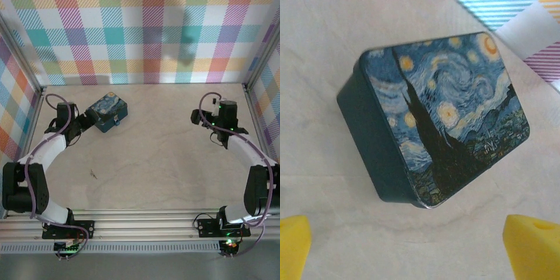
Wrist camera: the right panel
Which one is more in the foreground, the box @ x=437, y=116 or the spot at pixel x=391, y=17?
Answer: The box @ x=437, y=116
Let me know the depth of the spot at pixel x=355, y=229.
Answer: 207 mm
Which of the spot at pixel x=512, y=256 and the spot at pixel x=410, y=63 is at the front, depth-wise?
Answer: The spot at pixel x=512, y=256
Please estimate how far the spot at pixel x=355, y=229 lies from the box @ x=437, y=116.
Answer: 127 mm
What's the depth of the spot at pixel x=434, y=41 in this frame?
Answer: 207 mm
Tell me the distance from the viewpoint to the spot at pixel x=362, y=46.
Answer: 252 mm
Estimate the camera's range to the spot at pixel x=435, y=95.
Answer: 195 mm
